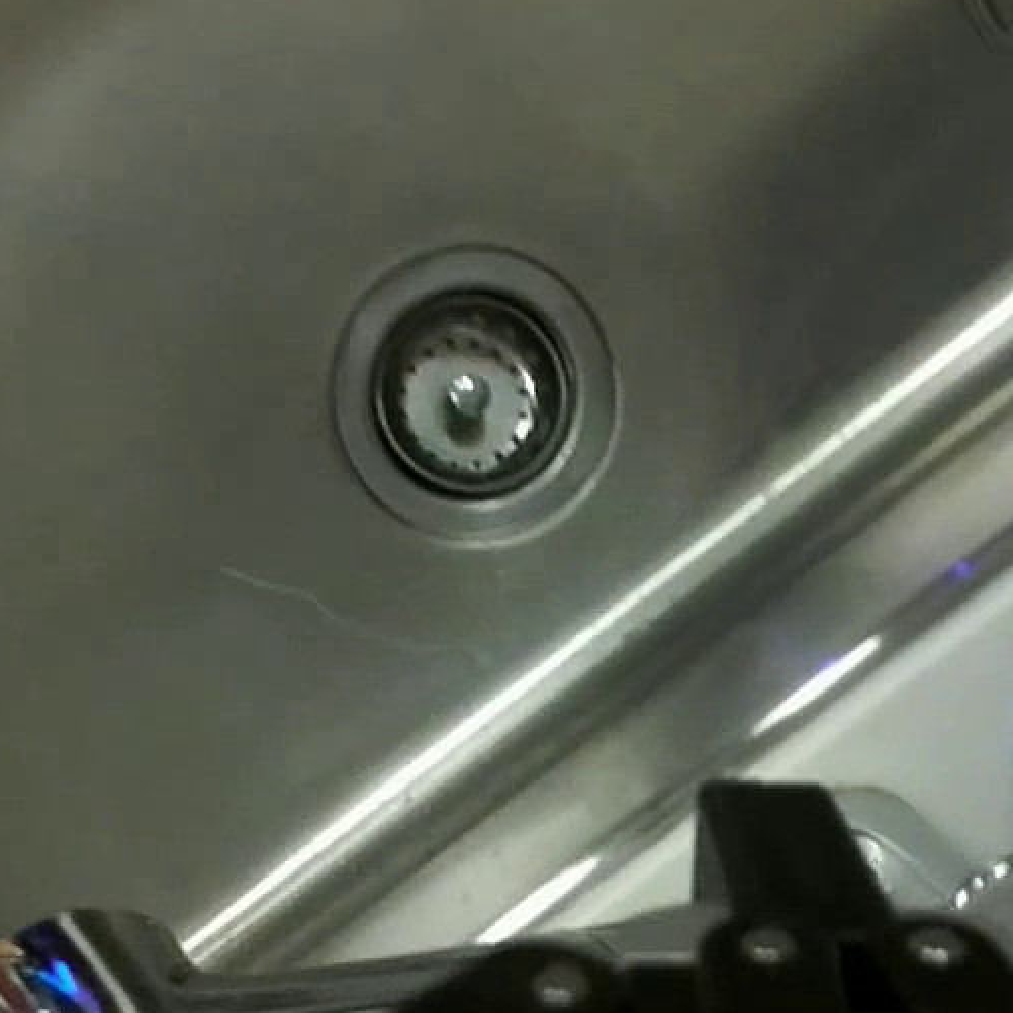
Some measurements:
breadth of the drain at 474,369 (meters): 0.111
